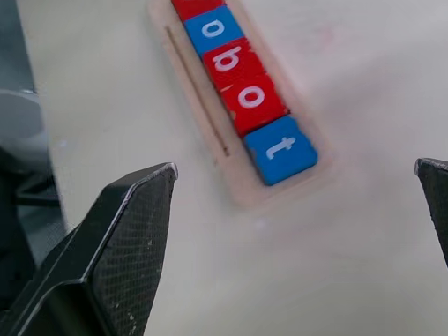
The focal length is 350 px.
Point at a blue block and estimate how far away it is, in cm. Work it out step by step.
Pixel: (281, 150)
Edges: (254, 163), (306, 137)
Size in the image = sqrt((306 - 254)**2 + (163 - 137)**2) = 58 px
Real size ~ 3.2 cm
Depth = focal length * real size / size in the image = 350 * 3.2 / 58 = 19.3 cm
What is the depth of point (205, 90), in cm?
21.3
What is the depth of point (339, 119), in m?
0.20
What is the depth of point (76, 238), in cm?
6.2
